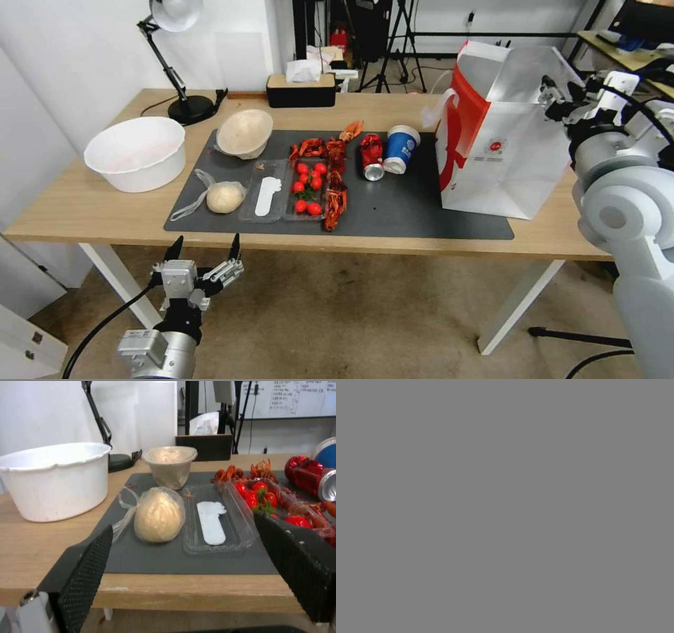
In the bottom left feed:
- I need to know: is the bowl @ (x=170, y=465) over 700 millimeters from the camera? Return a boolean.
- false
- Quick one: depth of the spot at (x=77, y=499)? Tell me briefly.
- 352 millimeters.
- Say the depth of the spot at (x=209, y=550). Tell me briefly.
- 247 millimeters from the camera.
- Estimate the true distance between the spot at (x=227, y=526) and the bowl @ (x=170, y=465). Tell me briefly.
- Best guess: 160 millimeters.
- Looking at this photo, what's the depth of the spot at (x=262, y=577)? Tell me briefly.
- Approximately 216 millimeters.
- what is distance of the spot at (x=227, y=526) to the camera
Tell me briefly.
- Approximately 301 millimeters.
